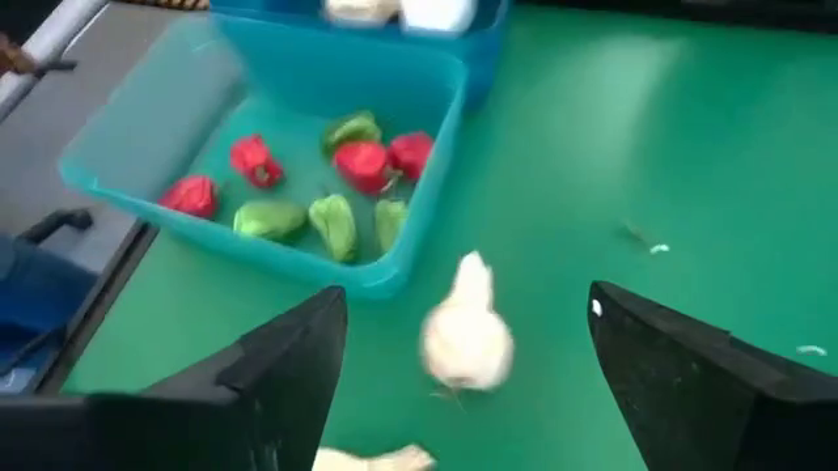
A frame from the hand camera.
The sideways direction that takes the gripper toward the garlic bulb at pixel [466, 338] is right.
Which way the garlic bulb moves to reach the teal basket at pixel [237, 77], left or right in the image: left.
the on-screen vertical direction for getting the teal basket at pixel [237, 77] to the garlic bulb is down
